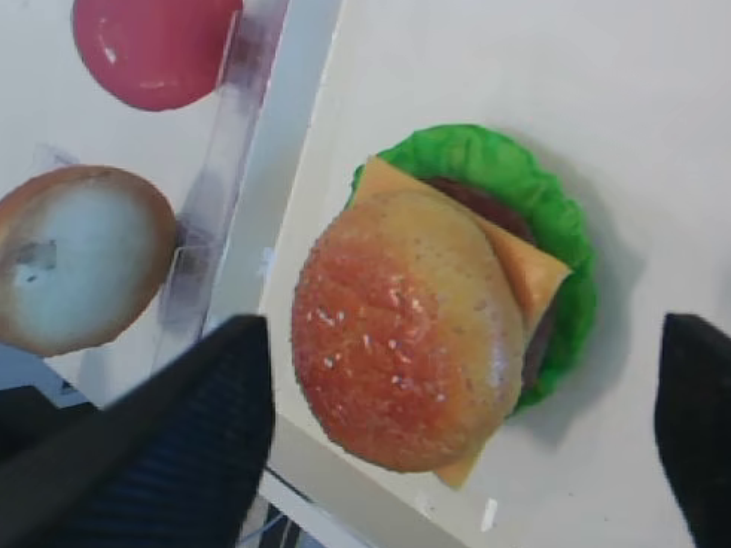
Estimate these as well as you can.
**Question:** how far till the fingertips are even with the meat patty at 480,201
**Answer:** 13.6 centimetres

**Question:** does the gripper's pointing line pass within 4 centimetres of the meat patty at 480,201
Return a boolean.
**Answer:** true

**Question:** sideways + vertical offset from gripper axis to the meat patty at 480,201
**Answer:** right 0.6 centimetres / down 2.3 centimetres

